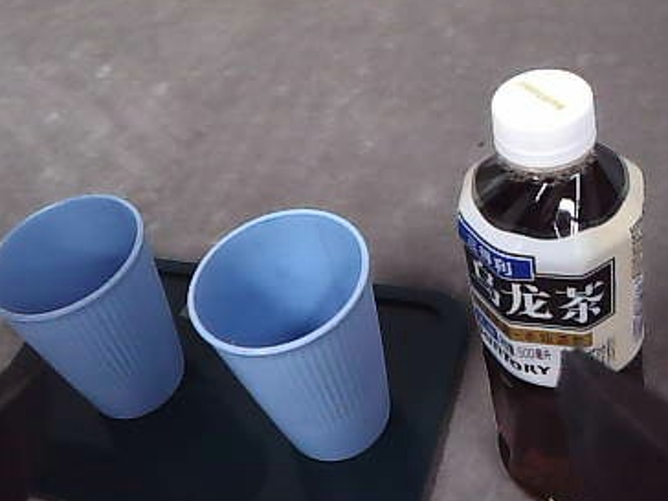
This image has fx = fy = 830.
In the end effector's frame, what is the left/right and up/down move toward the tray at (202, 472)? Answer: Just 0.052 meters left and 0.217 meters down.
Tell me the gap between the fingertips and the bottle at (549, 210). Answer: About 0.156 meters.
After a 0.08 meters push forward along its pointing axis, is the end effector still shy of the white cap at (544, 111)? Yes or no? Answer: Yes.
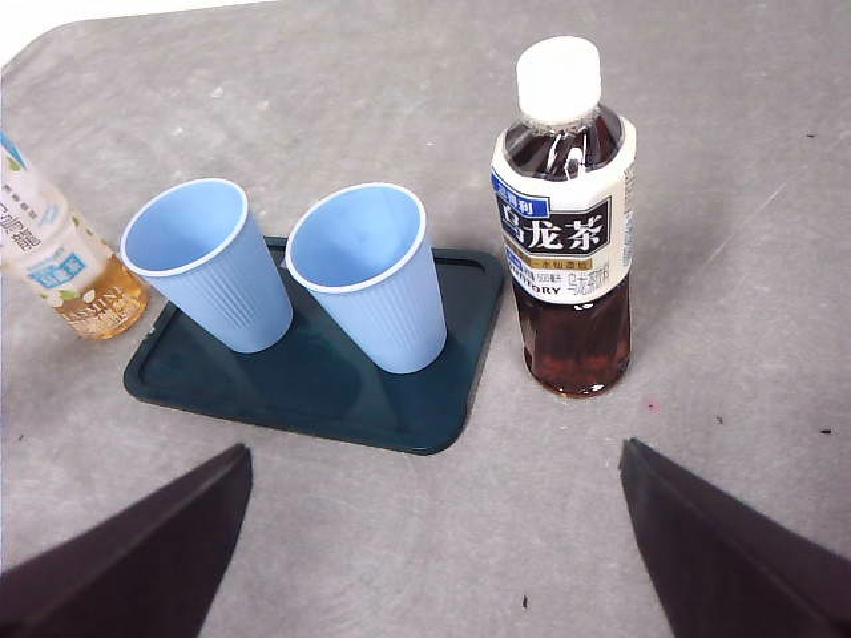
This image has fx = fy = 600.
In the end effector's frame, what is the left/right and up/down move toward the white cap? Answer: Just 0.045 meters right and 0.078 meters up.
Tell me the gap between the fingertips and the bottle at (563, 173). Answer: About 0.149 meters.
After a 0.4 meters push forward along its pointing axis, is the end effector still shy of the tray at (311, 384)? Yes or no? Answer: No.
